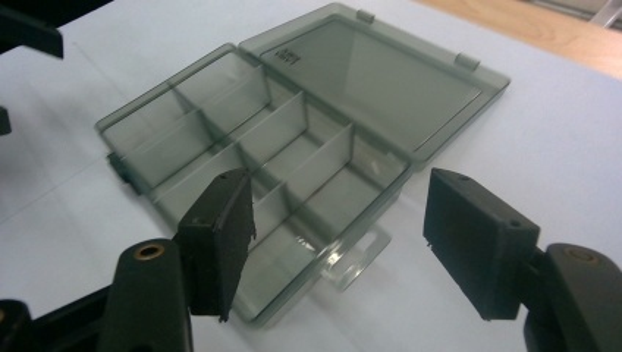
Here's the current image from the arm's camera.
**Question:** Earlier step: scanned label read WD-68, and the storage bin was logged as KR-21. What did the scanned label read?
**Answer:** WD-68

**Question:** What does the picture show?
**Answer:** A translucent grey plastic box with dividers sits on a white surface between dark gripper fingers.

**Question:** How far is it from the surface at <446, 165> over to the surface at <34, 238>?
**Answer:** The distance is about 0.317 m.

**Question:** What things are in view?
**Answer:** Divided plastic box, gripper fingers, white surface

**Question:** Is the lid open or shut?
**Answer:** Open

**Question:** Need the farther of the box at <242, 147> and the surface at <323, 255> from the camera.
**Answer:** The box at <242, 147> is deeper.

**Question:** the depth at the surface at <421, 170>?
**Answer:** 0.237 m, roughly.

